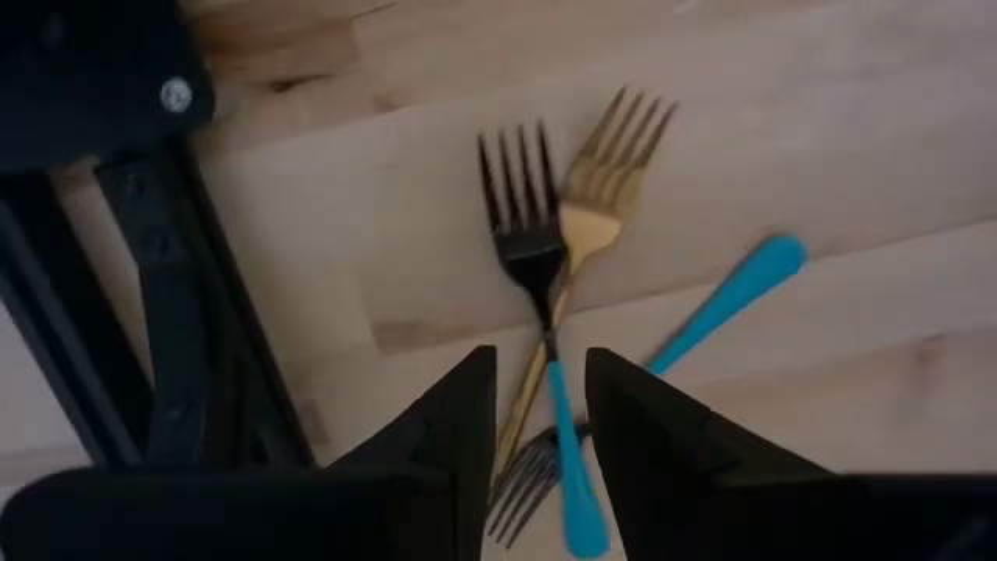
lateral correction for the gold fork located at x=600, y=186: Right
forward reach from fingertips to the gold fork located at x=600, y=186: 10.4 cm
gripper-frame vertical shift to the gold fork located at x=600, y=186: 2.4 cm up
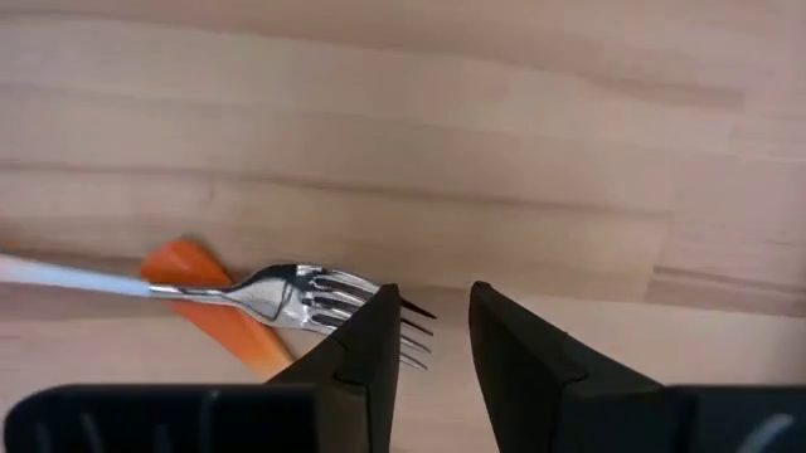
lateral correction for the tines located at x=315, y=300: Left
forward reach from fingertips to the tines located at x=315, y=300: 0.8 cm
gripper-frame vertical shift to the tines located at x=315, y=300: 0.6 cm down
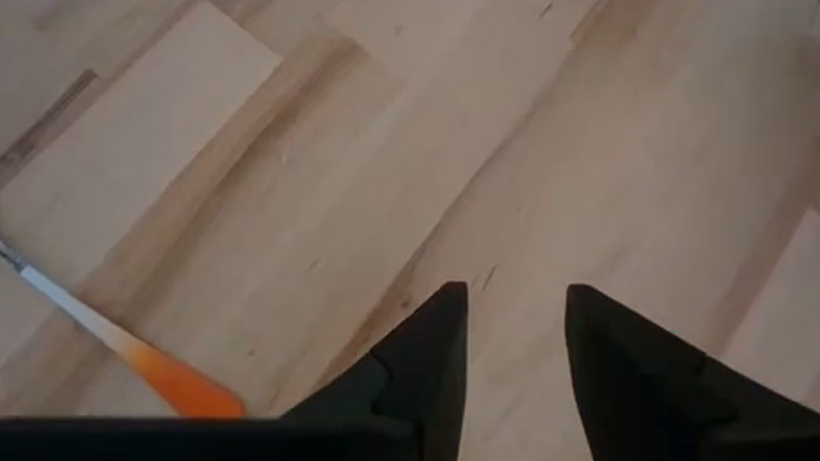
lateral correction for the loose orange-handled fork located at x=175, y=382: Left
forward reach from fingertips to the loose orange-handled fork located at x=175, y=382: 8.3 cm
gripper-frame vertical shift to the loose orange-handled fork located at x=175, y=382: 7.7 cm down
